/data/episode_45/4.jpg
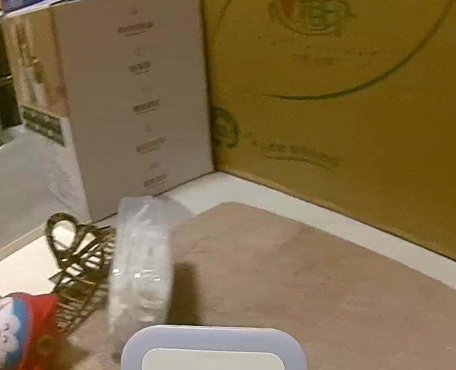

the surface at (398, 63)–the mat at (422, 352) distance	17.4 cm.
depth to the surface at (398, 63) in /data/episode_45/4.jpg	26.4 cm.
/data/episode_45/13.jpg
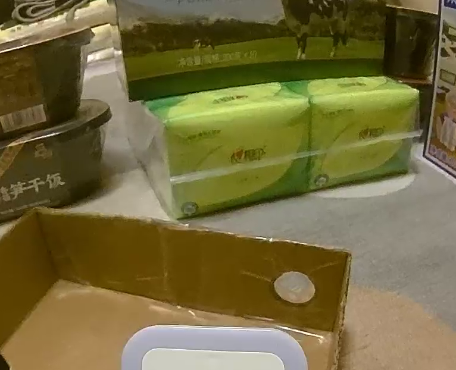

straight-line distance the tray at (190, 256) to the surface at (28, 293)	12.0 cm.
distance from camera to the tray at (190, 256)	26.3 cm.
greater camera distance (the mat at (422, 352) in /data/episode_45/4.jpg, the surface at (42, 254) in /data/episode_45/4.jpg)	The surface at (42, 254) in /data/episode_45/4.jpg.
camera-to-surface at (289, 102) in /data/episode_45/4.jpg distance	33.9 cm.
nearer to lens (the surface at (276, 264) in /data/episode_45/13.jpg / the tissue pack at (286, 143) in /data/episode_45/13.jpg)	The surface at (276, 264) in /data/episode_45/13.jpg.
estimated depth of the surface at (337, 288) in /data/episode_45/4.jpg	26.4 cm.
